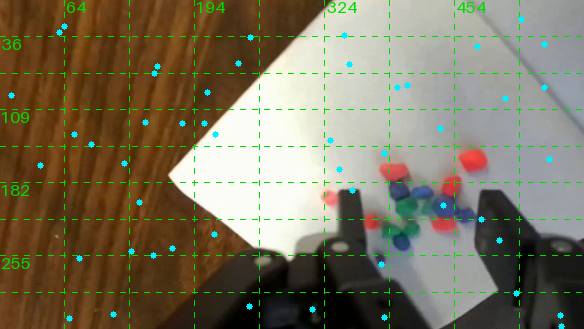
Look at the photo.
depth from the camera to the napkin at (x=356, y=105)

approx. 0.168 metres

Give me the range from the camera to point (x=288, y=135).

approx. 0.176 metres

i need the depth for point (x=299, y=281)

approx. 0.120 metres

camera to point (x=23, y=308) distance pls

approx. 0.227 metres

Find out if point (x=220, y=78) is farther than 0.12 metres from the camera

yes

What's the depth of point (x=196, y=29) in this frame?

approx. 0.165 metres

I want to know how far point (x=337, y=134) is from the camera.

approx. 0.174 metres

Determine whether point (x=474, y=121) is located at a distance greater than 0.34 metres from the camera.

no

